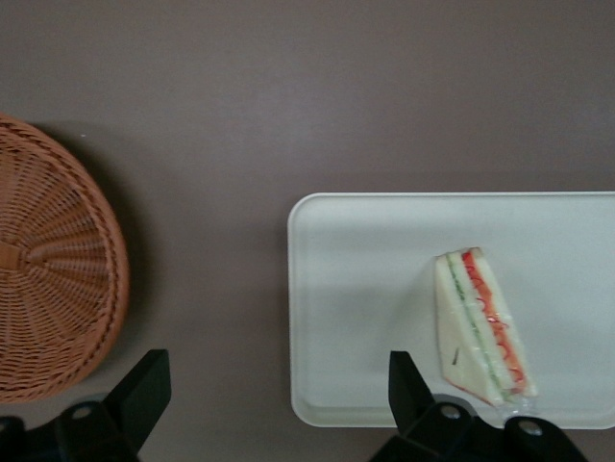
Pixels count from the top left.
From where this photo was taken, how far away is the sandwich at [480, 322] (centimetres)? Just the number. 34.1
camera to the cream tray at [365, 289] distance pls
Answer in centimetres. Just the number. 40.2
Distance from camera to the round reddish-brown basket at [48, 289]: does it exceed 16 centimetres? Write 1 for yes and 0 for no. 1
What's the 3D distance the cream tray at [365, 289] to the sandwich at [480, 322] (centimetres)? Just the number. 11.7
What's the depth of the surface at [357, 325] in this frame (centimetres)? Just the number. 41.0
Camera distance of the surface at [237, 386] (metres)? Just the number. 0.428
